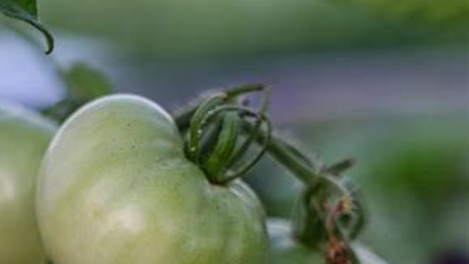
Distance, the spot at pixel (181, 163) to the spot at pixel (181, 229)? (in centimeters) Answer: 1.9 cm
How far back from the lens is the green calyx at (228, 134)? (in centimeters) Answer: Somewhere near 52.4 cm.
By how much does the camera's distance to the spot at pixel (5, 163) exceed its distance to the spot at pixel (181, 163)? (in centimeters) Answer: 9.5 cm.
